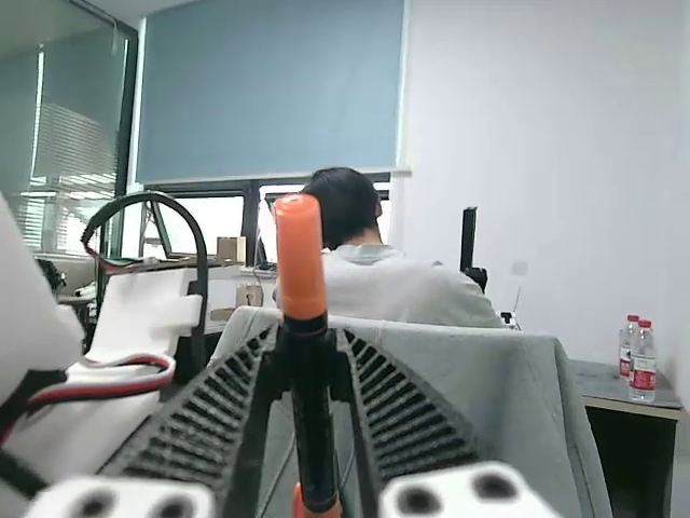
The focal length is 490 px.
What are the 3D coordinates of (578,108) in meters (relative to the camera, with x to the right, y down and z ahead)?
(0.852, -0.509, 1.751)

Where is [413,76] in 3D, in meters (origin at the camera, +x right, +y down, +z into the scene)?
(0.315, -0.740, 2.070)

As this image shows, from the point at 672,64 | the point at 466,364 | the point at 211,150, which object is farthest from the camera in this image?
the point at 211,150

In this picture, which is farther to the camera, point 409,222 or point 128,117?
point 128,117

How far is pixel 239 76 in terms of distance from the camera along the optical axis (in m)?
2.517

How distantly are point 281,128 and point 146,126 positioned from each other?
0.976 metres

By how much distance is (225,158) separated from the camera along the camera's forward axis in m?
2.537

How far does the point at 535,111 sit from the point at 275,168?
1182 mm

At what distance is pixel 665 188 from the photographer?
1601 mm

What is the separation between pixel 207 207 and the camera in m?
2.659

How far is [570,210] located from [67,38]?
278.8 centimetres

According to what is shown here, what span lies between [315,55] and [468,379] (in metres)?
2.075

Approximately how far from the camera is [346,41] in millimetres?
2225

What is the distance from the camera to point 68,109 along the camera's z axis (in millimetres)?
2764

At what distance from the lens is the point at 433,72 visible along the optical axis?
6.646ft

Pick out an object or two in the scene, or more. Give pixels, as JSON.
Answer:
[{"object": "pen", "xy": [299, 254]}]

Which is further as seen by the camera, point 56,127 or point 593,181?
point 56,127

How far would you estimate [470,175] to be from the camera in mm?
1929
